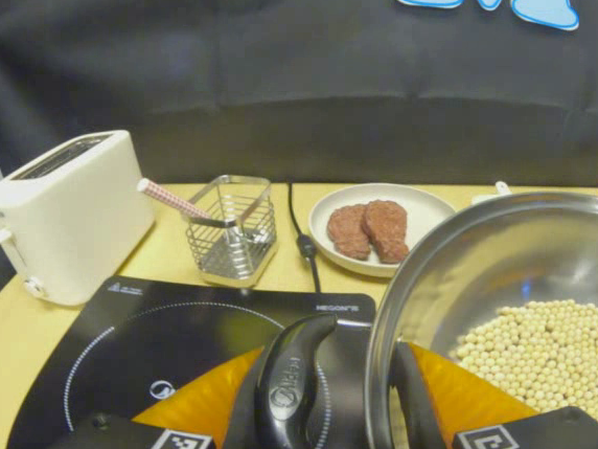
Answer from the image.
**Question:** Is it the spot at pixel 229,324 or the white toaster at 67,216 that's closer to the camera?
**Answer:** Going with the spot at pixel 229,324.

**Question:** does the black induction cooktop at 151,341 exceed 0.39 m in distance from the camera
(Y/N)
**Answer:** N

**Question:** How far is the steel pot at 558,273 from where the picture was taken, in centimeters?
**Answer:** Approximately 20.0 cm.

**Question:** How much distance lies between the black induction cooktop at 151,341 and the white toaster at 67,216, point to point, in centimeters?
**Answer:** Somewhere around 20.0 cm.

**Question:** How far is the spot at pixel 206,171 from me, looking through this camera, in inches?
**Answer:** Around 24.7 in.

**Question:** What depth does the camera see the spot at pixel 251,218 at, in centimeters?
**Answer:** Somewhere near 38.8 cm.

